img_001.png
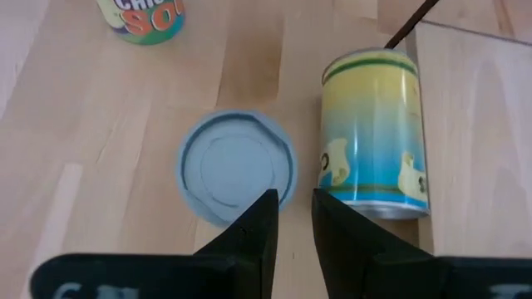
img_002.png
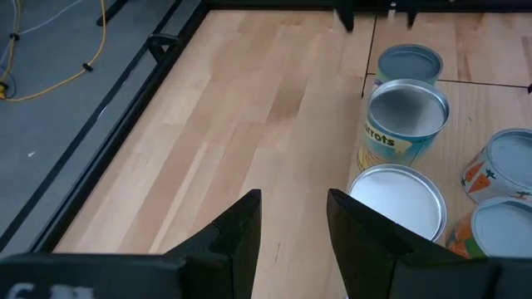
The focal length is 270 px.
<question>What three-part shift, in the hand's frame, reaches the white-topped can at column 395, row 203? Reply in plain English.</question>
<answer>That's 8.5 cm to the right, 5.0 cm down and 8.0 cm forward.</answer>
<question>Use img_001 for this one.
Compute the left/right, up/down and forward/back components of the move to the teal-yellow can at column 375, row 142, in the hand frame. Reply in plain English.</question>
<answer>The fingertips need to go 5.0 cm to the right, 0.9 cm up and 4.9 cm forward.</answer>
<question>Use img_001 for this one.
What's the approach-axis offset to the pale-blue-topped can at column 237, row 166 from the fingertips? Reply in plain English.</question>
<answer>4.2 cm in the pointing direction.</answer>
